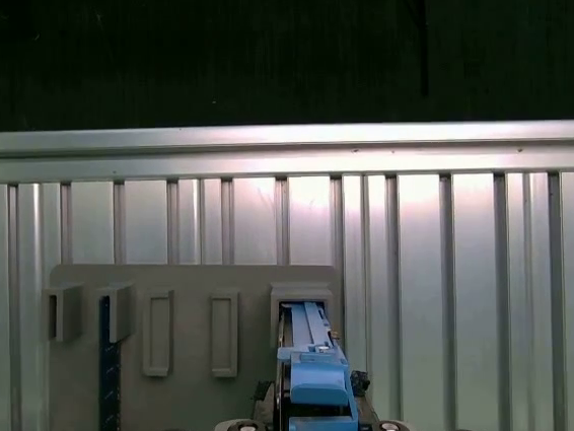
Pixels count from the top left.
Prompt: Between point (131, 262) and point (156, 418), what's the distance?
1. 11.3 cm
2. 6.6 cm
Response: 1

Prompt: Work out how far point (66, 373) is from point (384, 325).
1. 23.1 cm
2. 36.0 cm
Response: 1

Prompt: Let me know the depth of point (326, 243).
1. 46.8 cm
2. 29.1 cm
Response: 2

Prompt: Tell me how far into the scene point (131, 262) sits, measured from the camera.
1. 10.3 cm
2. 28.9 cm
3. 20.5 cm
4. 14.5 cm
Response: 2

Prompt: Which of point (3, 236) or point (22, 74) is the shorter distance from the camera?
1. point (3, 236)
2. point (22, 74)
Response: 1

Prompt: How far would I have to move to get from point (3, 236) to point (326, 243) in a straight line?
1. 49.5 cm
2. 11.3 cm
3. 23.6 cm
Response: 3

